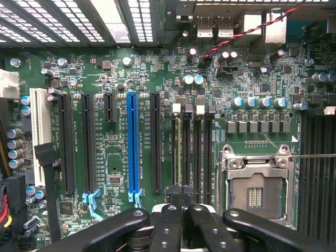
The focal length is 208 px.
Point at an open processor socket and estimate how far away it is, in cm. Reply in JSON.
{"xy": [256, 192], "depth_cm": 20.0}
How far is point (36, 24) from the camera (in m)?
0.14
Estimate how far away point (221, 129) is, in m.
0.20
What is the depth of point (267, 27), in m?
0.16
